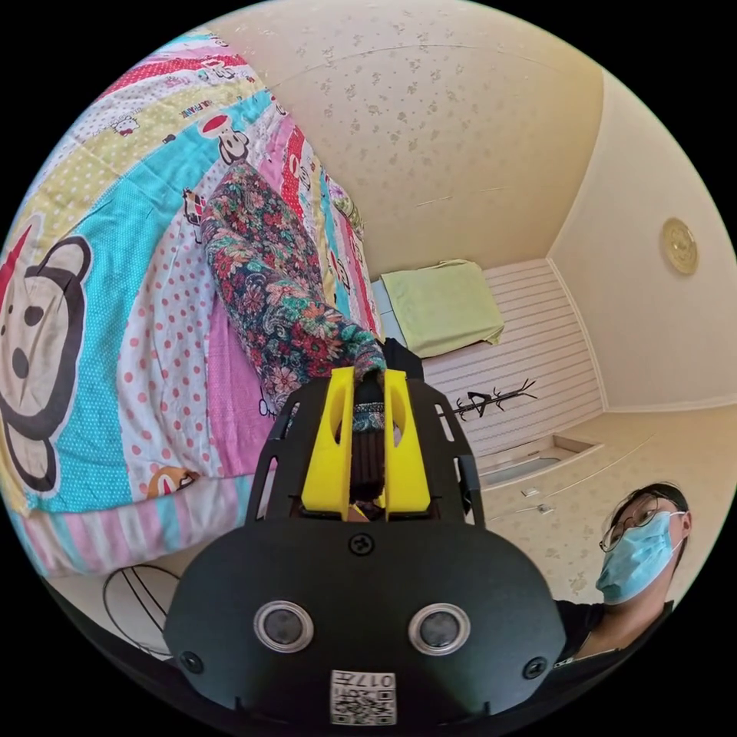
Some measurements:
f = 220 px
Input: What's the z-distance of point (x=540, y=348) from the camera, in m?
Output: 1.775
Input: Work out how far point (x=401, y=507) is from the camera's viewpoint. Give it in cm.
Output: 6.2
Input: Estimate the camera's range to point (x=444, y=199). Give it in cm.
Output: 120.3
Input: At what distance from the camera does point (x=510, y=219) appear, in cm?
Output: 134.5
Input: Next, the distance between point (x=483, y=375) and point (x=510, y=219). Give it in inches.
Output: 58.0
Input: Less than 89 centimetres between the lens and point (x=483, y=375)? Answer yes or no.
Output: No.
